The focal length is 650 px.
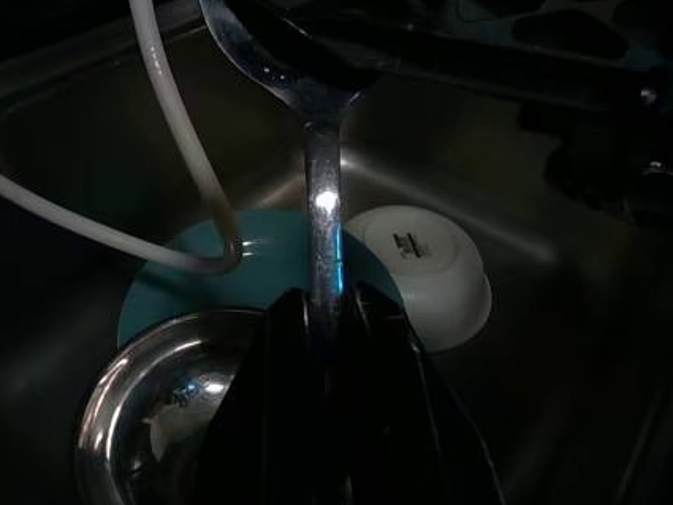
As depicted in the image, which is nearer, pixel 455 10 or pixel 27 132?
pixel 455 10

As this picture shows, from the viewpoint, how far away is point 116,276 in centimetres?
47.4

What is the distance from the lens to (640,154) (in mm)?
102

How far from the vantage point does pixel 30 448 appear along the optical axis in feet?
1.26

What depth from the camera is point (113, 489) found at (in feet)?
1.07

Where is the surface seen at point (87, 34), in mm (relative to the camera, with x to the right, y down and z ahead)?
(-160, -141, 398)

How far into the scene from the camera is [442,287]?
0.52 m

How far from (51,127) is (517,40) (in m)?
0.36

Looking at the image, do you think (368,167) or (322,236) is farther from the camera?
(368,167)

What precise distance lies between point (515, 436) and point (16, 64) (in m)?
0.40

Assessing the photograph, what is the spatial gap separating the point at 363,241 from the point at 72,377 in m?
0.25

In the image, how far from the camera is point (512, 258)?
57.6cm

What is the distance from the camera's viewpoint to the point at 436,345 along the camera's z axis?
1.633ft

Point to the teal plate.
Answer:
(181,271)

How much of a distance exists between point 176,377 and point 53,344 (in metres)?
0.12

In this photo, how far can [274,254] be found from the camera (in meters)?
0.49

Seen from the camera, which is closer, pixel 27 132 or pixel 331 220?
pixel 331 220

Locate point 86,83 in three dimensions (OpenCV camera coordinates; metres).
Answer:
(-0.158, -0.107, 0.391)
